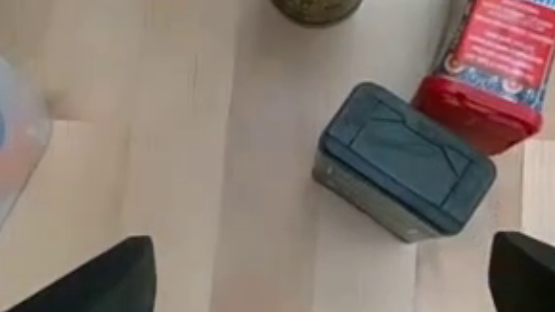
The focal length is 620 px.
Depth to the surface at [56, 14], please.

From the viewpoint of this photo, the surface at [56, 14] is 31.4 cm away.

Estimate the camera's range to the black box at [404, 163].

The distance from the camera to the black box at [404, 163] is 21.6 cm.

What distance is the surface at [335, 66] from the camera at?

The distance from the camera to the surface at [335, 66] comes out to 30.6 cm.

